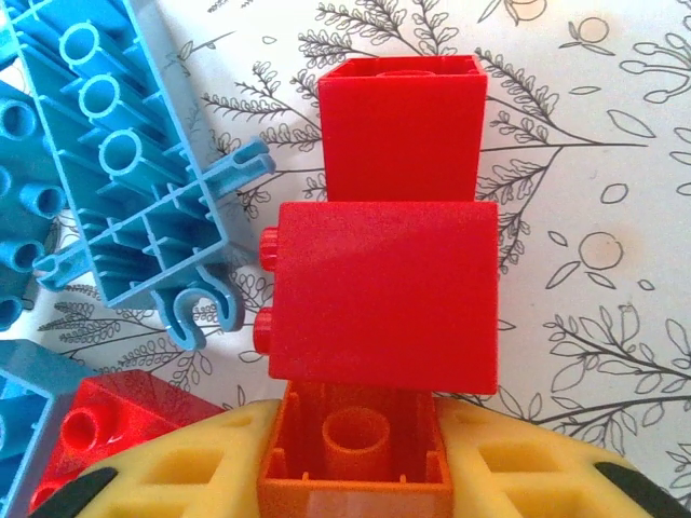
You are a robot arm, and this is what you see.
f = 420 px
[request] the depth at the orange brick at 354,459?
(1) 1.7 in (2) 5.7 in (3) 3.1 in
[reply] 3
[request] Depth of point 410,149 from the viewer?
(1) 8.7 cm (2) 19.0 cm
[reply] 1
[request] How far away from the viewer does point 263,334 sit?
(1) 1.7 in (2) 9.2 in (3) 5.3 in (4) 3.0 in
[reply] 4
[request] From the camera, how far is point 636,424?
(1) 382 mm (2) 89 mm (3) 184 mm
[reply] 2
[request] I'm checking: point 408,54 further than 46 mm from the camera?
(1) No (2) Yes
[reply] 2
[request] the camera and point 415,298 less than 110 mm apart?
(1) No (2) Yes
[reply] 2
